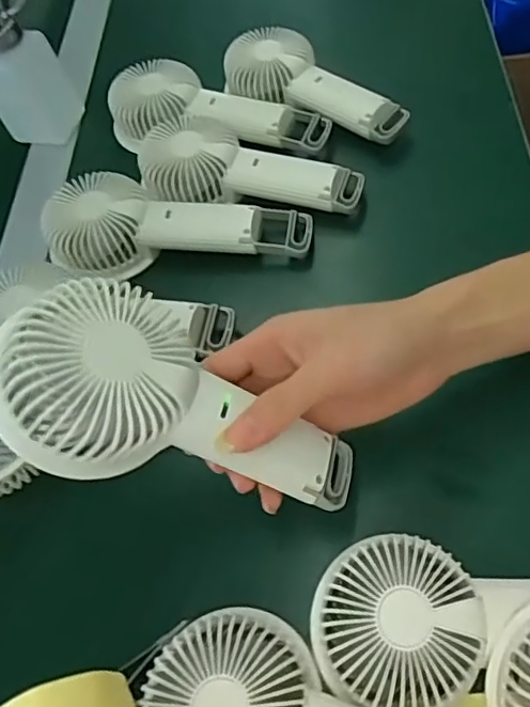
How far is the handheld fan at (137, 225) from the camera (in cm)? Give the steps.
Edge pixels: (41, 215), (308, 253)
Physical size ≈ 20.6 cm
Size in pixels = √((308 - 41)² + (253 - 215)²) = 270 px
Focal length ≈ 590 px
Depth = focal length × physical size / size in pixels = 590 × 20.6 / 270 = 45.0 cm
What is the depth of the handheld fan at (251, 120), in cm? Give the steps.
Edge pixels: (111, 117), (330, 120)
Physical size ≈ 19.0 cm
Size in pixels = √((330 - 111)² + (120 - 117)²) = 219 px
Depth = focal length × physical size / size in pixels = 590 × 19.0 / 219 = 51.2 cm
